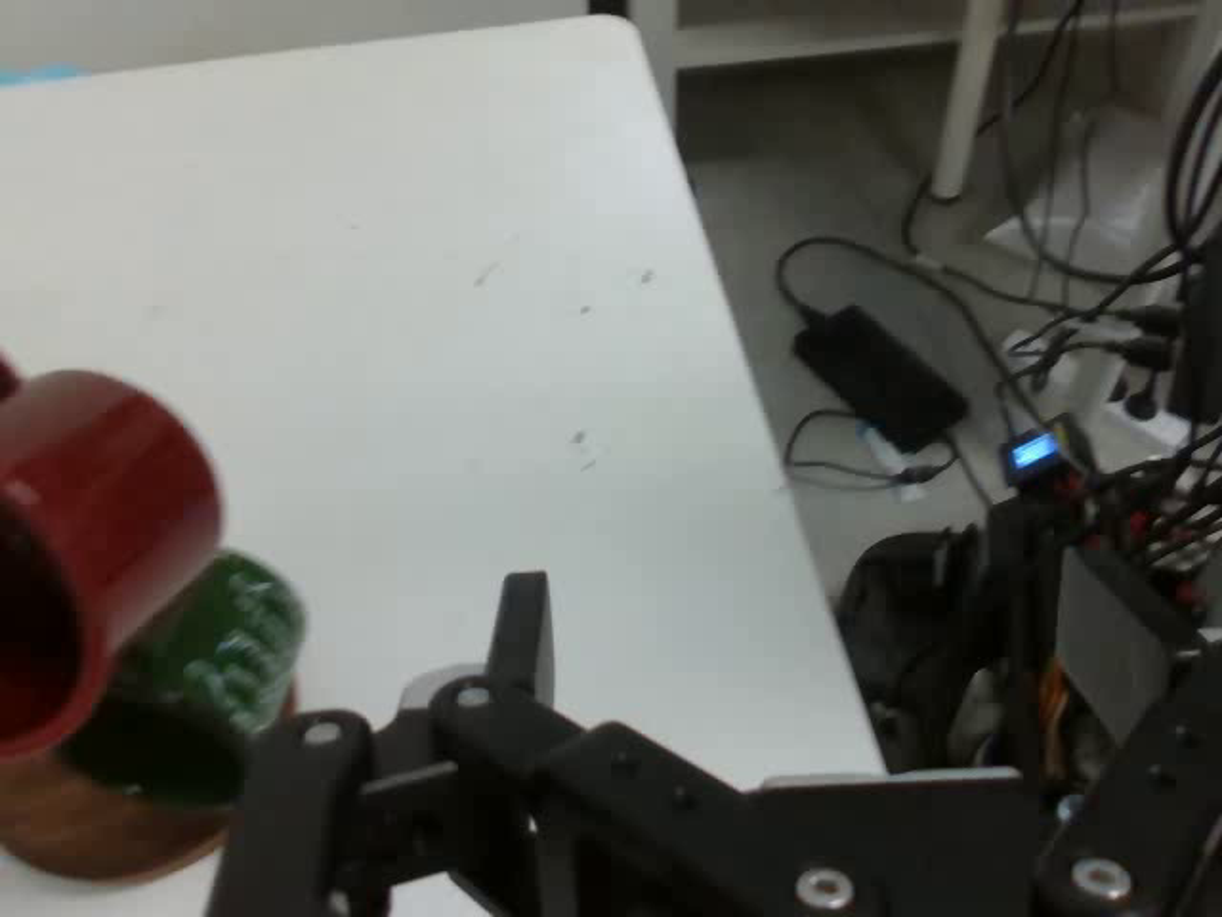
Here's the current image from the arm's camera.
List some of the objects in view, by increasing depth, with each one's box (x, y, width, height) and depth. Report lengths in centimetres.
red mug: [0, 361, 221, 397]; 32.4 cm
green mug: [59, 552, 247, 256]; 43.3 cm
round wooden coaster: [0, 755, 231, 130]; 50.0 cm
black power adapter: [794, 306, 174, 147]; 139.1 cm

